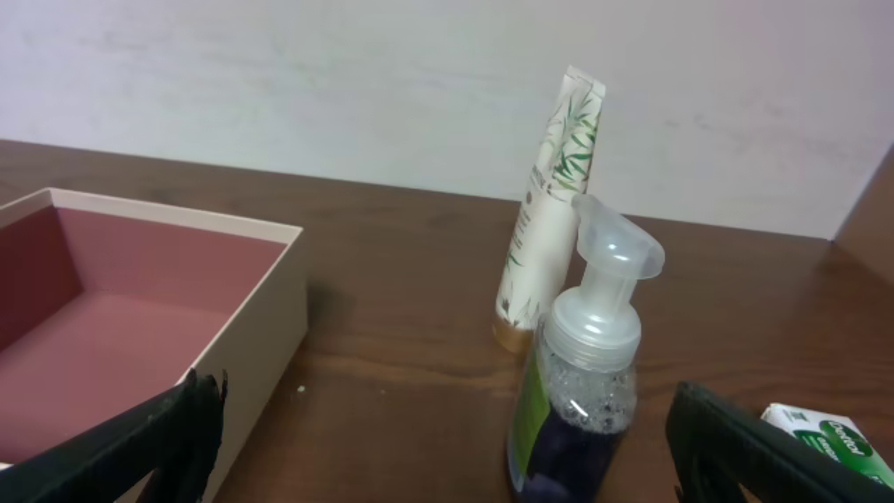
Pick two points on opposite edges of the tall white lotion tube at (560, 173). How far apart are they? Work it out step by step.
Physical span ≈ 20.4 cm
Endpoints: (513, 351), (586, 76)
Span in pixels = √((586 − 513)² + (351 − 76)²) = 285 px
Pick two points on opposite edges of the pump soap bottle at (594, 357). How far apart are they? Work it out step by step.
Physical span ≈ 4.5 cm
Endpoints: (534, 342), (633, 367)
Span in pixels = √((633 − 534)² + (367 − 342)²) = 102 px
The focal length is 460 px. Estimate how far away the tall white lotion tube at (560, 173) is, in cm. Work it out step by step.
Depth = focal length × physical span ÷ span in pixels = 460 × 20.4 ÷ 285 = 32.9 cm
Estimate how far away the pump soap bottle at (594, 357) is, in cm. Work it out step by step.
Depth = focal length × physical span ÷ span in pixels = 460 × 4.5 ÷ 102 = 20.3 cm
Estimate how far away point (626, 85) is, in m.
0.53
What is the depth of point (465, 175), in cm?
59.7
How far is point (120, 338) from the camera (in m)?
0.32
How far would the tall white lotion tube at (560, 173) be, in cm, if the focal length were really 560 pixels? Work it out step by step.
Depth = focal length × physical span ÷ span in pixels = 560 × 20.4 ÷ 285 = 40.1 cm
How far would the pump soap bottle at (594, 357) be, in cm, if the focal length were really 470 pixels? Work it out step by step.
Depth = focal length × physical span ÷ span in pixels = 470 × 4.5 ÷ 102 = 20.7 cm
